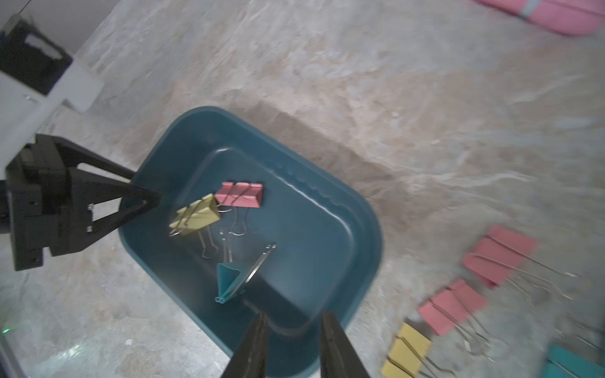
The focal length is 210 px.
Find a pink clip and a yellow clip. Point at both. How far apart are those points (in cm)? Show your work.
Pink clip: pixel (442, 324), depth ≈ 19.1 cm
Yellow clip: pixel (196, 215), depth ≈ 24.5 cm
Gap in the image plane ≈ 26.1 cm
Depth gap = 24.5 − 19.1 = 5.4 cm
Total distance = √(gap in the image plane² + depth gap²) = √(26.1² + 5.4²) = 26.7 cm
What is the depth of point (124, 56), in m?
0.359
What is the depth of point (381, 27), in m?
0.282
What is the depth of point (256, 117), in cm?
28.8
